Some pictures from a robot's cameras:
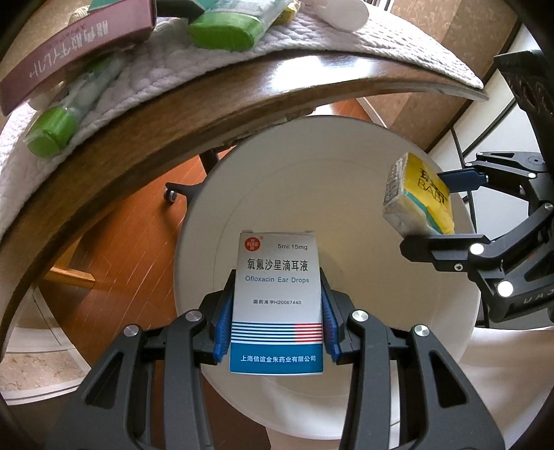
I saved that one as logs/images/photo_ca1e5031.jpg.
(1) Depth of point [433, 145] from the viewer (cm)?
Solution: 108.1
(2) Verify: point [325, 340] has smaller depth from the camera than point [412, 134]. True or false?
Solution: true
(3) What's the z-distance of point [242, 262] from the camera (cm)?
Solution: 10.8
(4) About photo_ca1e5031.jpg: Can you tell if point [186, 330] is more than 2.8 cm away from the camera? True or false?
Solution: true
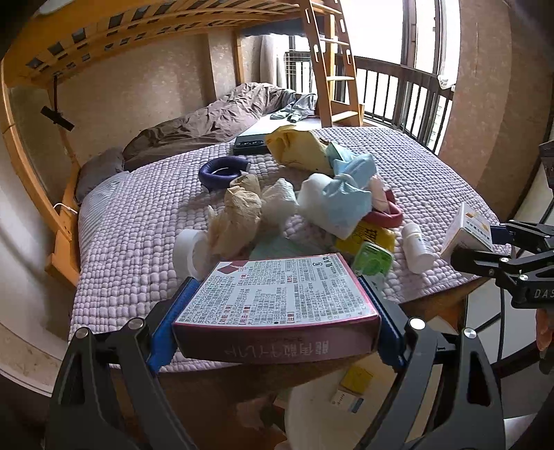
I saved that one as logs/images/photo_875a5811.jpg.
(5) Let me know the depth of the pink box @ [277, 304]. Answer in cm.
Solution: 8.5
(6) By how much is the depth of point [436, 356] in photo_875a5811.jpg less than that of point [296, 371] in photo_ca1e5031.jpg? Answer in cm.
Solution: 3.0
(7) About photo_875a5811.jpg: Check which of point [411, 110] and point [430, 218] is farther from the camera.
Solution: point [411, 110]
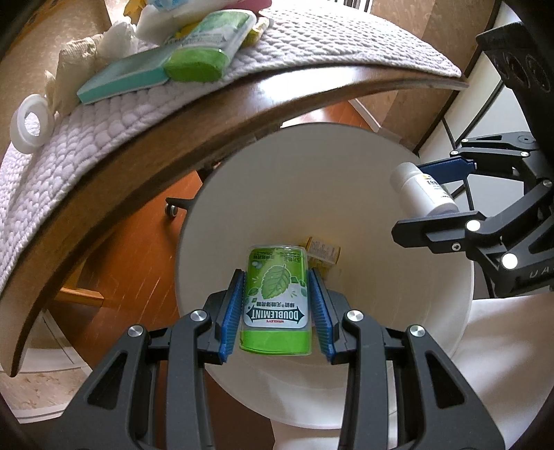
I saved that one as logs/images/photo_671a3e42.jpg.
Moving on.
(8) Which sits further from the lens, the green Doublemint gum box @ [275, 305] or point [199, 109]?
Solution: green Doublemint gum box @ [275, 305]
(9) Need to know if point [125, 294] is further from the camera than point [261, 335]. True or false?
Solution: true
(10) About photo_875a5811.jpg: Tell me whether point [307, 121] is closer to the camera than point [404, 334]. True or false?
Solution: false
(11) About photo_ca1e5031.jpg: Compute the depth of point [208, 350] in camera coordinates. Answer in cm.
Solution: 6.4
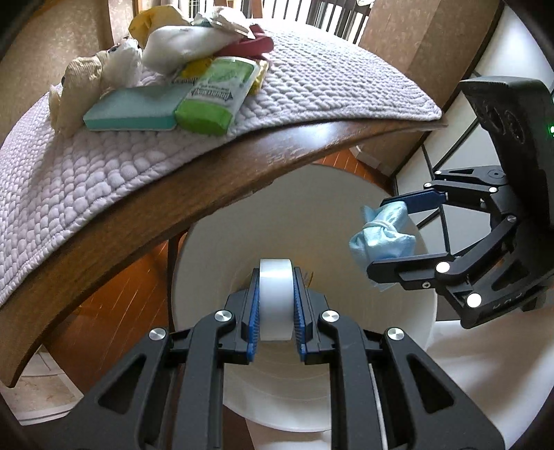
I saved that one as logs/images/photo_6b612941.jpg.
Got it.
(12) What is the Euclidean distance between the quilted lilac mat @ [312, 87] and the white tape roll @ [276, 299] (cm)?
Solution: 17.6
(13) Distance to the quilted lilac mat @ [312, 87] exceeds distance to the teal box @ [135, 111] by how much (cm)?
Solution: 5.7
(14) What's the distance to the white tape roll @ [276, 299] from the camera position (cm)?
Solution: 9.0
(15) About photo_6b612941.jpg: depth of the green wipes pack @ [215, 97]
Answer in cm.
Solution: 10.7
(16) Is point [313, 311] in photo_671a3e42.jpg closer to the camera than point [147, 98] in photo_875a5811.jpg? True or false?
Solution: true
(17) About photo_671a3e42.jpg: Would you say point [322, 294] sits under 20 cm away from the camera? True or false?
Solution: true
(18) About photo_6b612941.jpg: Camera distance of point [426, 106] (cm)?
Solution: 21.0
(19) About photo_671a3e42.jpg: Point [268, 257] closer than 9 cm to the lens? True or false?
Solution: false
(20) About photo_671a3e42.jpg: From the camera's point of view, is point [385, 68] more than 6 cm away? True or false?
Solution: true
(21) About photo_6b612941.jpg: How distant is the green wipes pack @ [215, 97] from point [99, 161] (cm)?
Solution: 8.7
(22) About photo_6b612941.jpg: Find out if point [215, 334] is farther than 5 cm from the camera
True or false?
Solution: true
